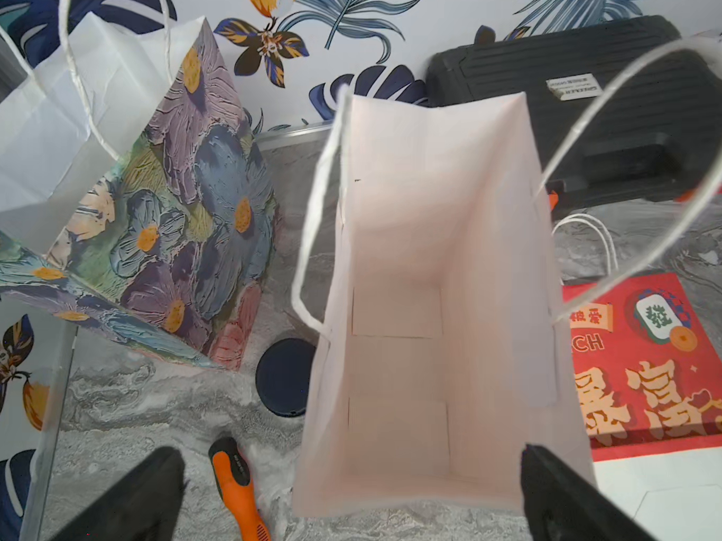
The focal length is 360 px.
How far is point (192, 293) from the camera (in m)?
0.300
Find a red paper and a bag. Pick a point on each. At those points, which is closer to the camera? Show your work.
Red paper: at (657, 391), depth ≈ 37.5 cm
Bag: at (129, 239), depth ≈ 22.8 cm
Depths: 22.8 < 37.5
Closer to the camera: bag
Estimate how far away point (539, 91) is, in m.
0.477
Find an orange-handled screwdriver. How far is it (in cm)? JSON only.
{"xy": [231, 470], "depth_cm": 34.9}
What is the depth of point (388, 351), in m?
0.416
